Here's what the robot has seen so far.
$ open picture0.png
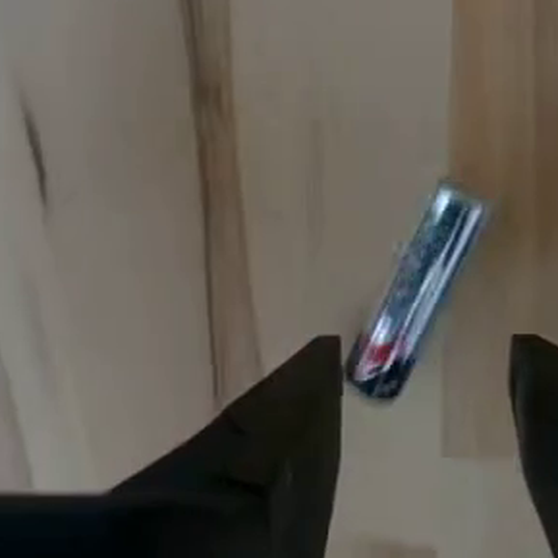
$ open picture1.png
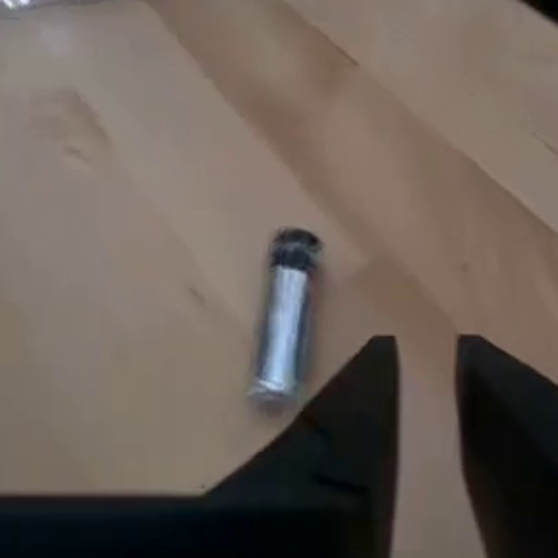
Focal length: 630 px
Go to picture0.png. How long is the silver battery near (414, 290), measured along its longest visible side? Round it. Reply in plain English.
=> It's 5 centimeters long.
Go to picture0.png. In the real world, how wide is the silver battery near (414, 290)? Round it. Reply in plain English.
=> roughly 1 centimeter
